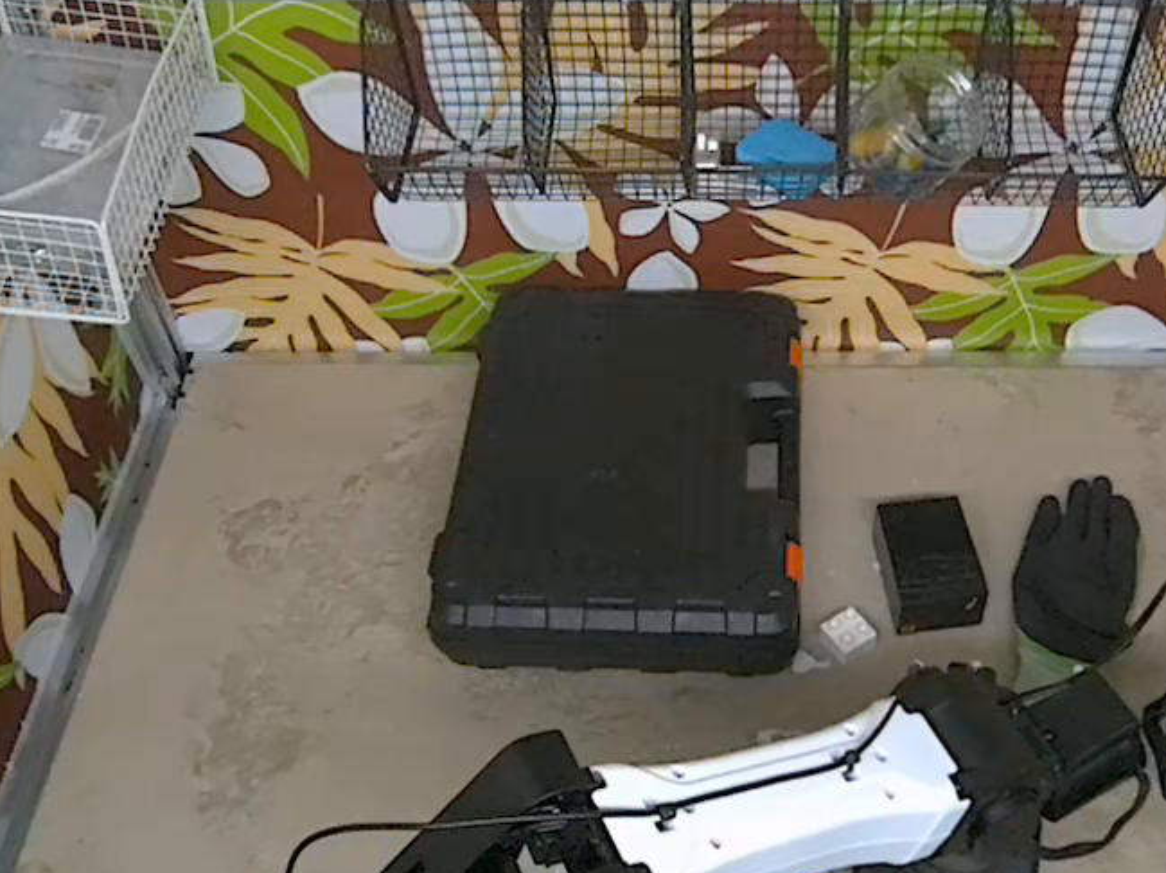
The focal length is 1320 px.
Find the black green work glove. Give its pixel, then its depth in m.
(1075, 563), 1.071 m
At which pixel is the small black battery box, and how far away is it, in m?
(938, 579), 1.018 m
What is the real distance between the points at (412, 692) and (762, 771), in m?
0.526
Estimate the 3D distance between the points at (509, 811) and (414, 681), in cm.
52.7
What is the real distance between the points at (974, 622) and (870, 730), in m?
0.456
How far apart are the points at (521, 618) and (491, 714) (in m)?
0.086
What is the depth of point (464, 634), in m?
0.969
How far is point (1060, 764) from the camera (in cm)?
67.4
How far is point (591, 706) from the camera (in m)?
1.000
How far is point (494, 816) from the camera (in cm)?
51.7
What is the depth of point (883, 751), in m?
0.590
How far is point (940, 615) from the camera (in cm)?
102.5
